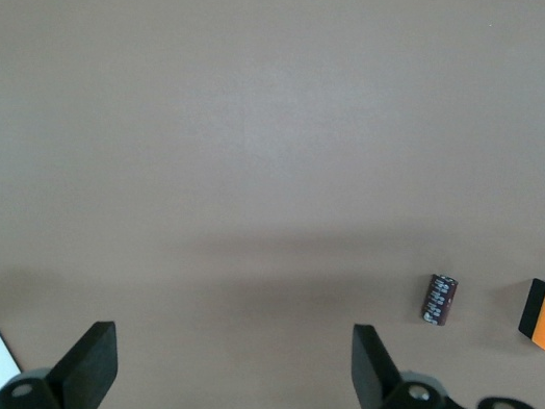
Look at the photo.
How far away does the spot at [525, 362] sit from the point where this was shot? I need it in cm. Reply in plain English.
The spot at [525, 362] sits about 56.3 cm away.
How far away does the spot at [209, 229] sit from the point where this was shot? I need it in cm. Reply in plain English.
The spot at [209, 229] sits about 56.4 cm away.
How far away does the small dark cylinder located at [439, 299] sit from the point where this was shot? I need it in cm. Reply in plain English.
The small dark cylinder located at [439, 299] sits about 53.4 cm away.
How far away does the spot at [269, 356] sit from the point where this was shot? I need it in cm. Reply in plain English.
The spot at [269, 356] sits about 57.8 cm away.
How far away does the spot at [329, 337] sit from the point where this was shot? I need it in cm. Reply in plain English.
The spot at [329, 337] sits about 57.2 cm away.
How far away does the spot at [304, 126] sit from the point where this was shot? I need it in cm. Reply in plain English.
The spot at [304, 126] sits about 54.4 cm away.
What's the camera depth reading for the spot at [543, 146]? I need it in cm. Reply in plain English.
About 53.2 cm from the camera.
Between the small dark cylinder located at [439, 299] and the spot at [209, 229], how far is it? I need it in cm. Reply in plain English.
Roughly 32.1 cm.
